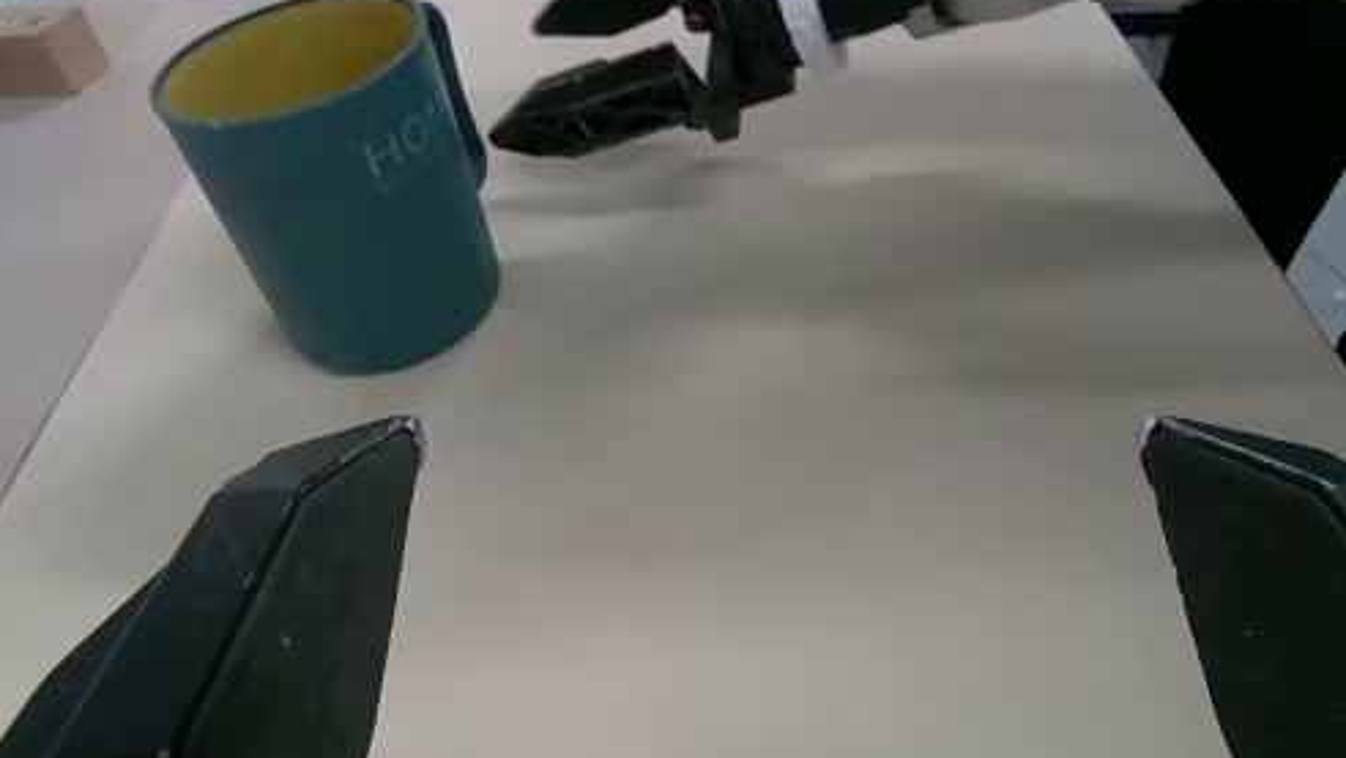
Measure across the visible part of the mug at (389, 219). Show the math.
Actual span ≈ 11.6 cm
Endpoints: (268, 10), (458, 339)
Span in the image = √((458 − 268)² + (339 − 10)²) = 380 px
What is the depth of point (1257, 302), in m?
0.30
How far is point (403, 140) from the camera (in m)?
0.29
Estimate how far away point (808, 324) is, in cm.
32.2
